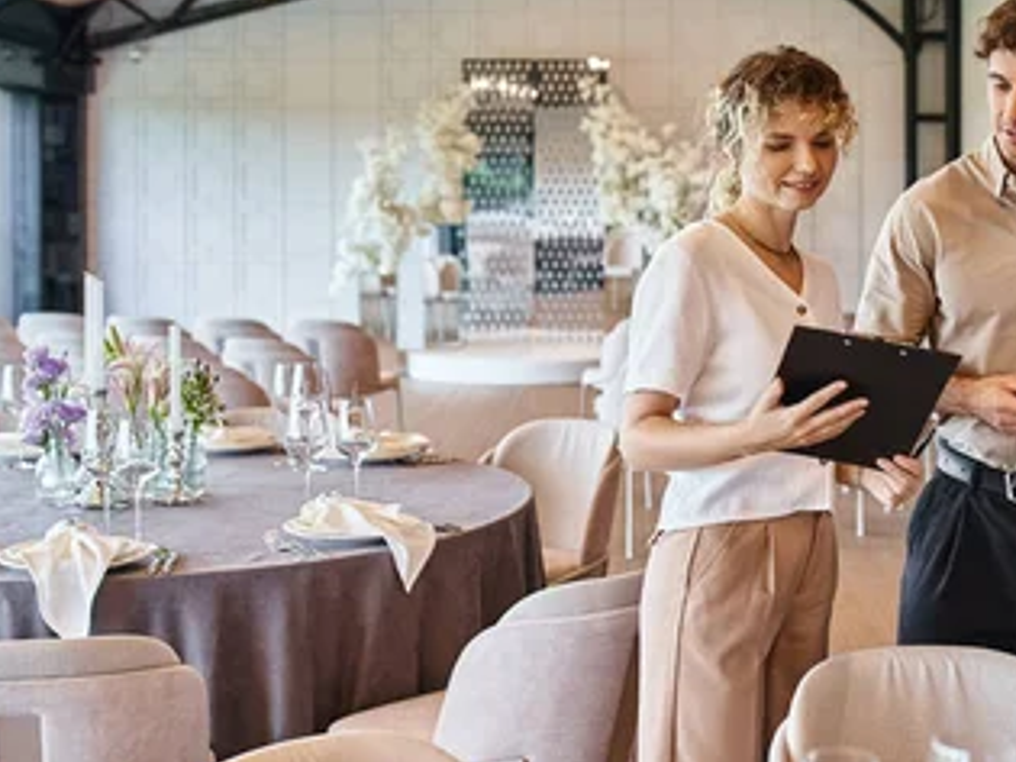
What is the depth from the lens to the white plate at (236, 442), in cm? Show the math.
Edge pixels: (203, 439), (277, 441)
Actual size across the view ≈ 24.0 cm
Size in the image = sqrt((277 - 203)^2 + (441 - 439)^2) = 74 px
Focal length ≈ 1660 px
Depth = focal length * actual size / size in the image = 1660 * 24.0 / 74 = 538.4 cm
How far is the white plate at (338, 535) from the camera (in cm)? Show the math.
Edge pixels: (281, 527), (383, 541)
Actual size across the view ≈ 23.6 cm
Size in the image = sqrt((383 - 281)^2 + (541 - 527)^2) = 103 px
Depth = focal length * actual size / size in the image = 1660 * 23.6 / 103 = 380.3 cm
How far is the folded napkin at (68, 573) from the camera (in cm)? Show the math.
Edge pixels: (68, 521), (68, 639)
Actual size across the view ≈ 24.5 cm
Size in the image = 639 - 521 = 118 px
Depth = focal length * actual size / size in the image = 1660 * 24.5 / 118 = 344.7 cm
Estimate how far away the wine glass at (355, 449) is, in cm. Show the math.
Edge pixels: (343, 397), (360, 496)
Actual size across the view ≈ 26.8 cm
Size in the image = sqrt((360 - 343)^2 + (496 - 397)^2) = 100 px
Depth = focal length * actual size / size in the image = 1660 * 26.8 / 100 = 444.9 cm
